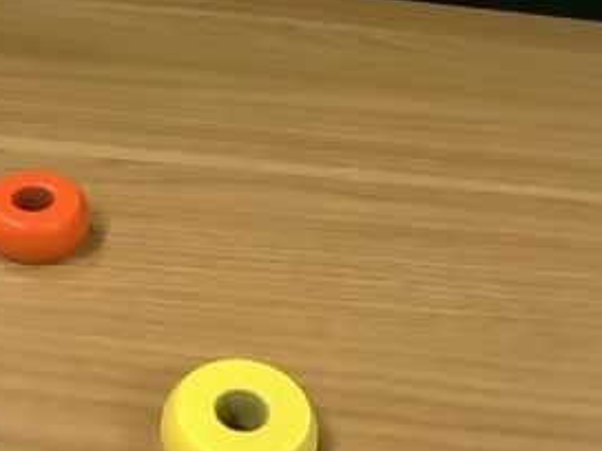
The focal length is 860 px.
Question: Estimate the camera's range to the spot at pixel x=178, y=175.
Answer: 0.400 meters

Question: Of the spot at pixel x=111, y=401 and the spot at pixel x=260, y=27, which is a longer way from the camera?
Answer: the spot at pixel x=260, y=27

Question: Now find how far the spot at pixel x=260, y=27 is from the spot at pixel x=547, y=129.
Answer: 0.184 meters

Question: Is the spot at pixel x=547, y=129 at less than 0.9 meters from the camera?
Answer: yes

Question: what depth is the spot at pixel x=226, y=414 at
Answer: 0.273 meters

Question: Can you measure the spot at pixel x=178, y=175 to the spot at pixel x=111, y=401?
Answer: 0.141 meters

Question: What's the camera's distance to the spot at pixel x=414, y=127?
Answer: 0.472 meters

